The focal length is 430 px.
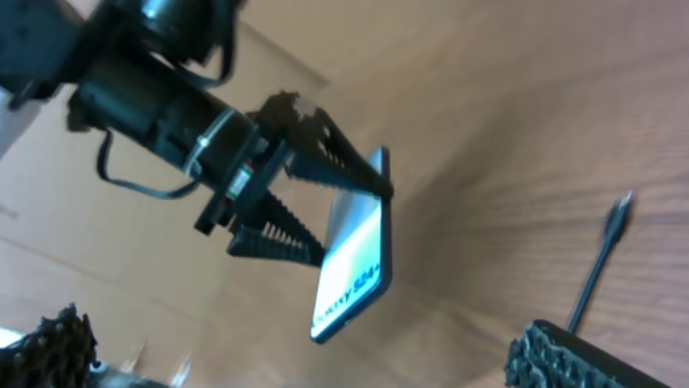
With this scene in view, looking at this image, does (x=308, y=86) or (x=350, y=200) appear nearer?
(x=350, y=200)

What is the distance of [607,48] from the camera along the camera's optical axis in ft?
1.130

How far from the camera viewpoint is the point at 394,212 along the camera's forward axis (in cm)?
49.6

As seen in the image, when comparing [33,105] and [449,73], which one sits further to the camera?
[449,73]

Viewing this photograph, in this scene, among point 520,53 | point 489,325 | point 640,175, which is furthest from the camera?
point 520,53

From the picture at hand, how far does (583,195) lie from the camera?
304 mm

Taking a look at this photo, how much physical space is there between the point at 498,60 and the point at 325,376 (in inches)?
14.97

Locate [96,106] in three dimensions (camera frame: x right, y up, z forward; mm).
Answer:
(-153, 54, 253)

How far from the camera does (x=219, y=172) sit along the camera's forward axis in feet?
0.878

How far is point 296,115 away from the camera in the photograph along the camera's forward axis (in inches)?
10.84

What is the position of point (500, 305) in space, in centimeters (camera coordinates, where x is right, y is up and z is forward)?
(11.2, -8.0, 32.0)

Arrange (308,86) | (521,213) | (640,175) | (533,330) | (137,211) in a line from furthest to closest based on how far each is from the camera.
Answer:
(308,86) → (137,211) → (521,213) → (640,175) → (533,330)

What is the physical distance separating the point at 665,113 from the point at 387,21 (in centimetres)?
47.0

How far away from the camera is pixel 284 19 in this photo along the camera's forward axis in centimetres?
80.3

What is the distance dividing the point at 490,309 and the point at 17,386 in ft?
1.009

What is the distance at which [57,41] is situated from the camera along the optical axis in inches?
8.86

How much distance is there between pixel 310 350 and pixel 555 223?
0.318 metres

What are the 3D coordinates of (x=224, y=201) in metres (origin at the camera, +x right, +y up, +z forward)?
(-0.079, -0.005, 0.278)

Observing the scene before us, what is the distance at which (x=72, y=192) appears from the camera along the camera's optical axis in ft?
2.559

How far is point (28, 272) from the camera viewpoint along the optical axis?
2.491 ft

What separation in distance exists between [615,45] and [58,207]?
87.3cm

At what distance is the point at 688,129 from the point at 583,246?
0.091 meters
